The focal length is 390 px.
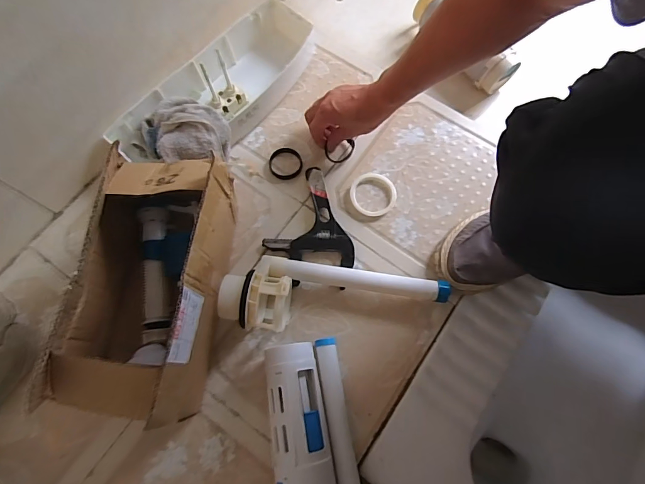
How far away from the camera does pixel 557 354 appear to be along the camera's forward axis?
2.268 feet

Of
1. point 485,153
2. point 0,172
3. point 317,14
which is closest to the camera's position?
point 0,172

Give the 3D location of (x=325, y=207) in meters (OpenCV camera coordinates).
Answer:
(0.005, -0.055, 0.609)

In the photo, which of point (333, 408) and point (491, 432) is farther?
point (491, 432)

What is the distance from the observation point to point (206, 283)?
17.94 inches

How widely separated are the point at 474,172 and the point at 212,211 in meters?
0.436

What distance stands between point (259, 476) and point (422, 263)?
1.210 feet

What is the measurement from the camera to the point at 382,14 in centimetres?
77.5

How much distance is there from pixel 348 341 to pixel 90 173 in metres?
0.480

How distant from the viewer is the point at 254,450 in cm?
50.5

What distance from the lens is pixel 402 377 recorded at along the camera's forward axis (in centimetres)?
54.0

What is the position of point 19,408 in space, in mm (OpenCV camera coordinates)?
(-402, 221, 511)

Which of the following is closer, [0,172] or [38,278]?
[0,172]

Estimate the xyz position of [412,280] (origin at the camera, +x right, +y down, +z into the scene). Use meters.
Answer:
(0.128, 0.054, 0.546)

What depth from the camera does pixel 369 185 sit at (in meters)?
0.629

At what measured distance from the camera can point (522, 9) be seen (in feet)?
1.188

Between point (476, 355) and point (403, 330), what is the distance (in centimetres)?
10.9

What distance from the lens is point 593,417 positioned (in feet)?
2.057

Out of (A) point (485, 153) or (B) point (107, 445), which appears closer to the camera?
(B) point (107, 445)

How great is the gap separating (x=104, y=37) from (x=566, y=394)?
2.927 ft

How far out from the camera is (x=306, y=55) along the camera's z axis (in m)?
0.702

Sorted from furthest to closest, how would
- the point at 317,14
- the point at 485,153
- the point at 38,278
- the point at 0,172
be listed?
the point at 317,14, the point at 485,153, the point at 38,278, the point at 0,172

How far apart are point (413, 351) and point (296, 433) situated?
20.0 cm
